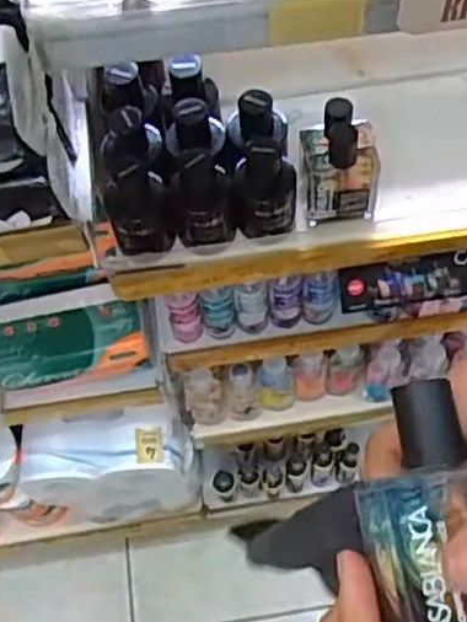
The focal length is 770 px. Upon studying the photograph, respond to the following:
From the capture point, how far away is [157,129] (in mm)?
649

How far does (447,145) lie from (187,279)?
0.275 metres

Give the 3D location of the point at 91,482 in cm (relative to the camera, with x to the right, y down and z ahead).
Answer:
(-18.2, 22.0, 100.7)

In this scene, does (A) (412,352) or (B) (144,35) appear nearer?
(B) (144,35)

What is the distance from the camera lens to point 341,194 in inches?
24.74

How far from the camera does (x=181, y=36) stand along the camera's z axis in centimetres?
46.8

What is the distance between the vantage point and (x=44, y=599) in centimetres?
135.2

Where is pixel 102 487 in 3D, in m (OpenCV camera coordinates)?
(-0.172, 0.232, 1.031)

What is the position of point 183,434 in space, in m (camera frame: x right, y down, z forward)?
(-0.066, 0.165, 1.040)

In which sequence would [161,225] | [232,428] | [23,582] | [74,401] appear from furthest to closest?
1. [23,582]
2. [232,428]
3. [74,401]
4. [161,225]

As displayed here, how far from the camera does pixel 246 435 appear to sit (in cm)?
106.4

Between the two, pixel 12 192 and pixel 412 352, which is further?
pixel 412 352

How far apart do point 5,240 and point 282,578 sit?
91.7cm

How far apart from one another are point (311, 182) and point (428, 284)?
0.159 m

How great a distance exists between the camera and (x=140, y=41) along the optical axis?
1.537 ft

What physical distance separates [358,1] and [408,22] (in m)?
0.036

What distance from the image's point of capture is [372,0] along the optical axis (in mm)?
453

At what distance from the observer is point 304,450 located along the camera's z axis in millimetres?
1187

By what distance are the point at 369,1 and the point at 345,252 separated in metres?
0.238

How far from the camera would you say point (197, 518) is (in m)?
1.232

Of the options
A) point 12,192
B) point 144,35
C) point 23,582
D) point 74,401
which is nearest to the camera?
point 144,35

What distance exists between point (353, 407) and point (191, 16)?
70.5 centimetres
